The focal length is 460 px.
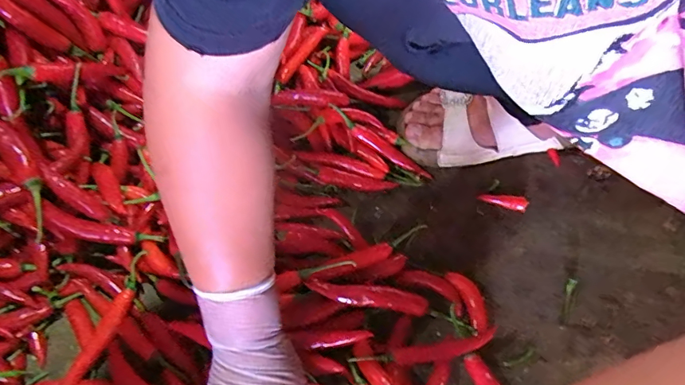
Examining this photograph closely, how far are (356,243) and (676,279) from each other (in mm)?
371

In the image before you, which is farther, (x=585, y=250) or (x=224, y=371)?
(x=585, y=250)

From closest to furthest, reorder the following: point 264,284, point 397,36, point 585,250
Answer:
point 397,36 → point 264,284 → point 585,250

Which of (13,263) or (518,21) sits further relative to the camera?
(13,263)

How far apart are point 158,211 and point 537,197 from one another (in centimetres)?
45.5

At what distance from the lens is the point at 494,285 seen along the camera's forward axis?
1.717ft

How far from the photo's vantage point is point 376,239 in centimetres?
54.9

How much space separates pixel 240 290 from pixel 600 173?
0.483m

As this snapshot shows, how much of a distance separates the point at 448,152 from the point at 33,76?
1.492 feet

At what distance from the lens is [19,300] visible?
0.476 m

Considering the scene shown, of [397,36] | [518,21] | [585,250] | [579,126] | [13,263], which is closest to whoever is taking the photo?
[518,21]

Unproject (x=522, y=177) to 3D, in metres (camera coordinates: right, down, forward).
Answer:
(0.232, -0.019, 0.587)

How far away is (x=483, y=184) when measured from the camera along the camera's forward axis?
0.575m

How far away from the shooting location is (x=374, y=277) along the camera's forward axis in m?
0.509

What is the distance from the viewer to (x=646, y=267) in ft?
1.753

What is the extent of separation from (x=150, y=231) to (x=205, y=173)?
0.803ft

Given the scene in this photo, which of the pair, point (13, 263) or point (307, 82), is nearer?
point (13, 263)

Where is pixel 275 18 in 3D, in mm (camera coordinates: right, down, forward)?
(-37, -97, 254)

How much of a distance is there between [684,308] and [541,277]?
0.158 m

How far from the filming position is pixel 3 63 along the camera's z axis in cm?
41.6

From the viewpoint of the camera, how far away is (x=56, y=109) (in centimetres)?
52.1

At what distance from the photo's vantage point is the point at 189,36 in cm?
25.6

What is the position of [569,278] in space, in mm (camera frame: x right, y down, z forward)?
(261, 99, 525)
